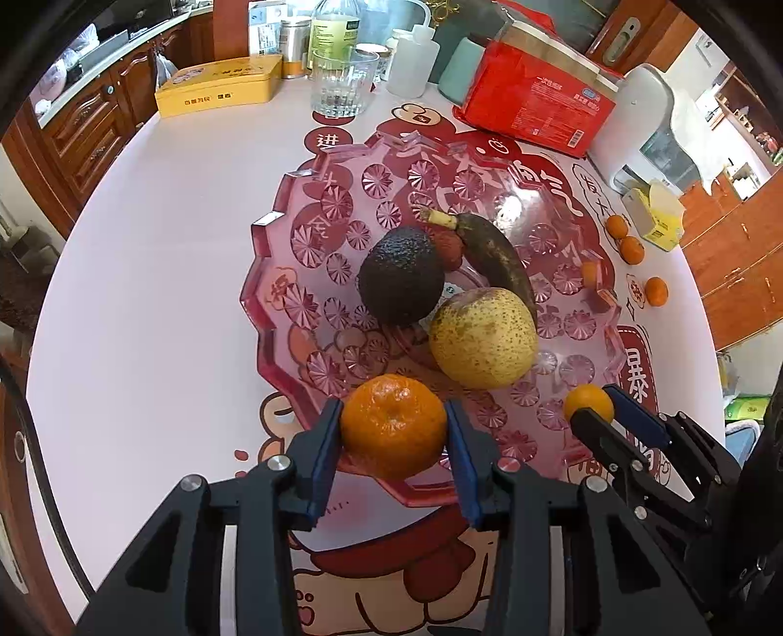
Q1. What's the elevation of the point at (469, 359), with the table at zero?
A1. Relative to the table, the height of the point at (469, 359) is 5.7 cm.

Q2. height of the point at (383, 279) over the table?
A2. Relative to the table, the height of the point at (383, 279) is 5.2 cm.

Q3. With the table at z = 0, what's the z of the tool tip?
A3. To bring its tips level with the table, the hand must descend 7.4 cm.

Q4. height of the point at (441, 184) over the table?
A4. The point at (441, 184) is 4.0 cm above the table.

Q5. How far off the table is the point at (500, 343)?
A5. The point at (500, 343) is 6.9 cm above the table.

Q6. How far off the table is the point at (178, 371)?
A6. Relative to the table, the height of the point at (178, 371) is 0.0 cm.

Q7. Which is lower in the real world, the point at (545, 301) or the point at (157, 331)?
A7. Of the point at (545, 301) and the point at (157, 331), the point at (157, 331) is lower.

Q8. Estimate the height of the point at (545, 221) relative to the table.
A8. Measured up from the table, the point at (545, 221) is at 5.4 cm.

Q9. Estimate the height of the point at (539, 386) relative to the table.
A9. The point at (539, 386) is 2.9 cm above the table.

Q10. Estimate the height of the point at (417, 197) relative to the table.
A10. Relative to the table, the height of the point at (417, 197) is 3.2 cm.

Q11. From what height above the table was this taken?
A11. The camera is 20.5 cm above the table.

